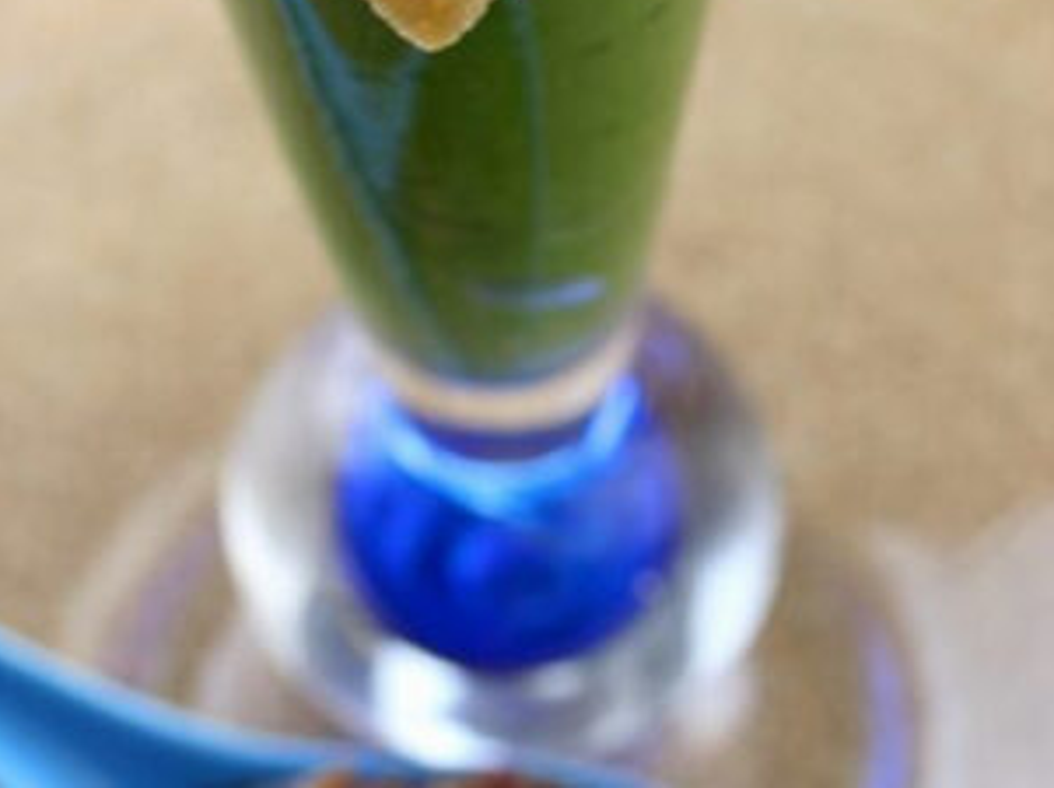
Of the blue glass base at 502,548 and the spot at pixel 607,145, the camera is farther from the blue glass base at 502,548.
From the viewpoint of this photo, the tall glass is 40.3 centimetres away.
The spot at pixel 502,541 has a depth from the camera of 44.4 centimetres.
